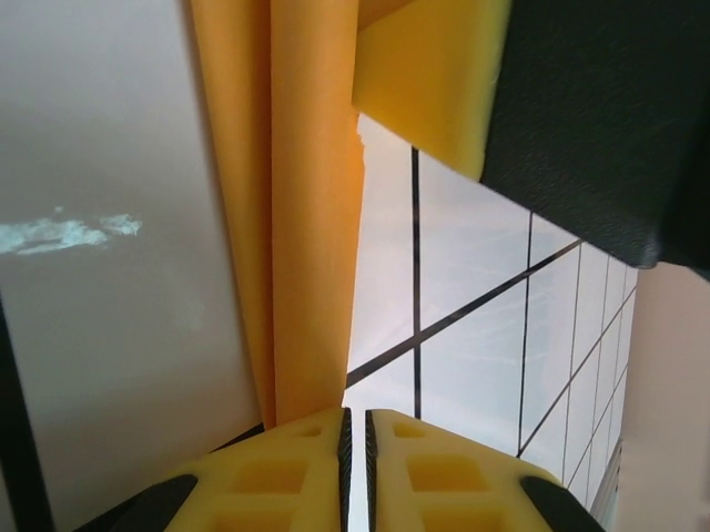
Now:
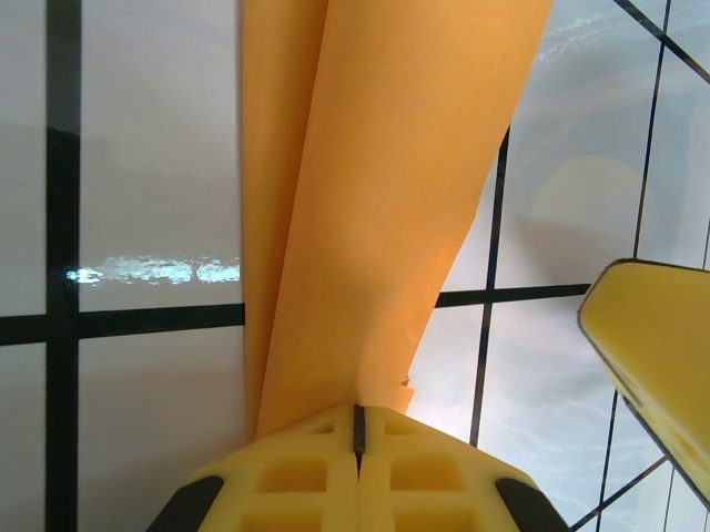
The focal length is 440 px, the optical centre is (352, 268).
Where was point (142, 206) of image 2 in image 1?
out of view
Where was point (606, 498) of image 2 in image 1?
[532, 264]
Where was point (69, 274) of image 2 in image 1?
out of view
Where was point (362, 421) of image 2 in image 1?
on the gripper
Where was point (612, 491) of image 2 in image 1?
[536, 260]
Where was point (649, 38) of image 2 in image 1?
out of view
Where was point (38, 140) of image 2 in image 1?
out of view
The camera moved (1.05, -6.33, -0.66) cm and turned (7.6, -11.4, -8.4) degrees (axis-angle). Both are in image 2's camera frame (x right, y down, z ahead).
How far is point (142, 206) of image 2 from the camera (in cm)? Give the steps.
In image 1: out of view, so can't triangulate
Depth: about 6.6 cm
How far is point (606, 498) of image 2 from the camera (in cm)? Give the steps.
In image 1: (532, 264)
Lens distortion: small
With the camera's turn undone = (532, 264) rotated by (-7.6, 11.4, 8.4) degrees = (642, 362)
Disparity in y = 362 - 498 = -136 px
Pixels from centre = 362 - 268 = 94 px
Depth = (focal length * move down - pixels from centre * move ahead) / disparity = (440 * (-6.33) - 94 * (-0.66)) / (-136) = (-2785.2 - (-62.04)) / (-136) = -2723.16 / (-136) = 20.0 cm
